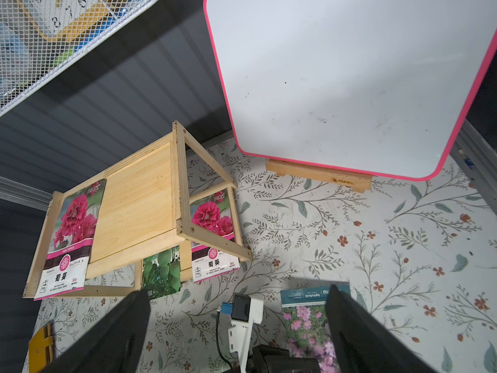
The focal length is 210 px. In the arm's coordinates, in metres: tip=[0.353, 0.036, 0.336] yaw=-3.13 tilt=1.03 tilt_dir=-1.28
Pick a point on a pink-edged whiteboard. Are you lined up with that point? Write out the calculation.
Pink-edged whiteboard: at (351, 80)
Spot straight below the gripper: (319, 307)
Error right in the image: about 0.106 m
Error up in the image: about 0.260 m
Image right, in the arm's axes = (cos(yaw), sin(yaw)) = (cos(-3.13), sin(-3.13)) = (-1.000, -0.012)
Image up, in the arm's axes = (-sin(yaw), cos(yaw)) = (0.012, -1.000)
Move = error right * image right + error up * image up = 0.106 * (-1.000, -0.012) + 0.260 * (0.012, -1.000) = (-0.103, -0.261) m
Goal = tip + move = (0.353, 0.036) + (-0.103, -0.261) = (0.250, -0.225) m
Distance to move = sqrt((-0.103)^2 + (-0.261)^2) = 0.281 m
Lined up (within 0.02 m)? 0.281 >= 0.02, so no
